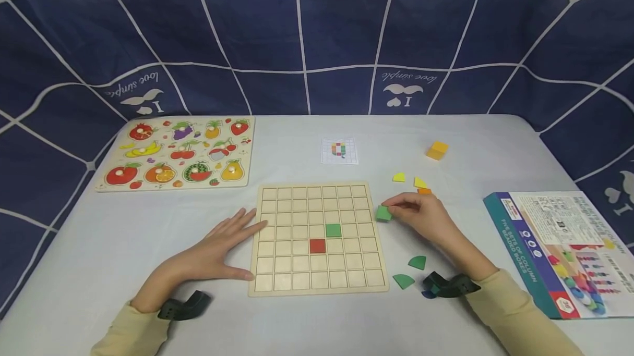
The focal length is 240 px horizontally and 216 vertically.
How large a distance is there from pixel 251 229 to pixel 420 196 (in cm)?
29.1

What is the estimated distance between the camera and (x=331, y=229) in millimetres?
432

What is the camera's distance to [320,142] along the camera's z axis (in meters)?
0.560

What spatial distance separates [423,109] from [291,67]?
354 millimetres

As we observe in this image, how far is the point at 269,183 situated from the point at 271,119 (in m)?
0.208

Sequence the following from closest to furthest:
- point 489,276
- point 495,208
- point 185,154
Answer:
point 489,276 < point 495,208 < point 185,154

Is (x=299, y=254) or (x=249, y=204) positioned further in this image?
(x=249, y=204)

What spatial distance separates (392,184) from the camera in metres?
0.493

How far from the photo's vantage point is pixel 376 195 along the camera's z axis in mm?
476

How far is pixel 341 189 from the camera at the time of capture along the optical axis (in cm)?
48.4

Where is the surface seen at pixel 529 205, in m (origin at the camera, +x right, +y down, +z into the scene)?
(0.380, 0.056, 0.433)

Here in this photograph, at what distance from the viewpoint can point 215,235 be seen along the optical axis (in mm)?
401

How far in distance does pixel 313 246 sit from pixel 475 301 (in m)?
0.244

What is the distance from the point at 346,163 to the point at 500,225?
310 millimetres

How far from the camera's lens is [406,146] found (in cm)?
55.5

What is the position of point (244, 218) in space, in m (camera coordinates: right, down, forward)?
(-0.131, 0.081, 0.432)

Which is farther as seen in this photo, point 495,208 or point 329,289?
point 495,208

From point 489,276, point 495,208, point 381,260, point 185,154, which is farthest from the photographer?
point 185,154

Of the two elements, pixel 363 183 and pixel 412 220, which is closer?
pixel 412 220

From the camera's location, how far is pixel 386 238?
423 millimetres

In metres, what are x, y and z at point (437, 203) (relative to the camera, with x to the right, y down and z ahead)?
(0.188, 0.044, 0.376)

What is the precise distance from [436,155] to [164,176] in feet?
1.900

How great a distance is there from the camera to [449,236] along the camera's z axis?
341mm
